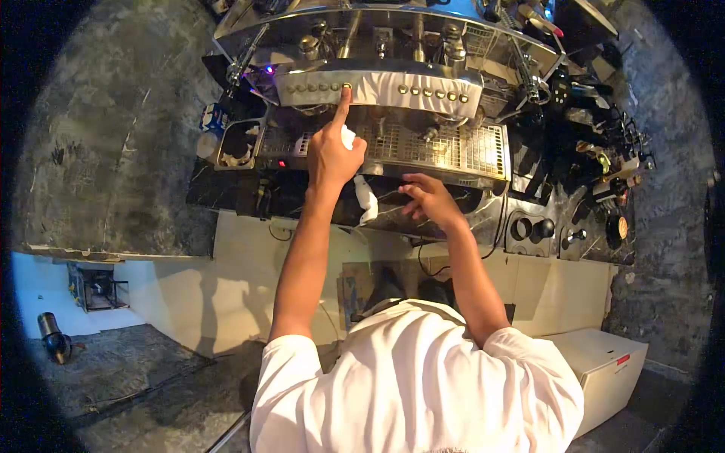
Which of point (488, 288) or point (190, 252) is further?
point (190, 252)

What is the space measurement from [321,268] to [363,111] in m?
0.419

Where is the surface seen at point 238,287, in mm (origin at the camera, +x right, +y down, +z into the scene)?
(-982, 433, 1517)

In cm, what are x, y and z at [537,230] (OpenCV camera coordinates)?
(57.9, 0.1, 64.2)

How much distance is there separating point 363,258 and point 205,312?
1616 mm

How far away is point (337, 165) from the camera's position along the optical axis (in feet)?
1.188

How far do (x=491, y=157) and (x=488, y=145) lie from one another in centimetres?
3.7

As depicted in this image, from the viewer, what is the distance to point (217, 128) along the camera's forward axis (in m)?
0.623

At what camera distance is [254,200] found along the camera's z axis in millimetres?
723

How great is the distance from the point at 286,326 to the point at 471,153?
582 millimetres

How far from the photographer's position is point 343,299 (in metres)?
1.554

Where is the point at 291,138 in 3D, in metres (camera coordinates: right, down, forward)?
(-0.211, -0.251, 0.577)

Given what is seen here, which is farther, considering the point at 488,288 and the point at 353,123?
the point at 353,123

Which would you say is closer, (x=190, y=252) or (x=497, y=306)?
(x=497, y=306)

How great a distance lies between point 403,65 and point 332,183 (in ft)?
0.832

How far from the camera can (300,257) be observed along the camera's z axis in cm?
36.2

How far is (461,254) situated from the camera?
406mm

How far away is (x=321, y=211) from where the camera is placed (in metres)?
0.362

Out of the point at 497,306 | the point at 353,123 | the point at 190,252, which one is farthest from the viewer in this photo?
the point at 190,252

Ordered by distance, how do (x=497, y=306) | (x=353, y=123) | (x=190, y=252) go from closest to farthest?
(x=497, y=306)
(x=353, y=123)
(x=190, y=252)

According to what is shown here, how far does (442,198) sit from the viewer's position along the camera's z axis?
0.411 m

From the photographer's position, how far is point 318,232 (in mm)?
366

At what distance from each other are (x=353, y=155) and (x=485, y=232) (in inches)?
20.25
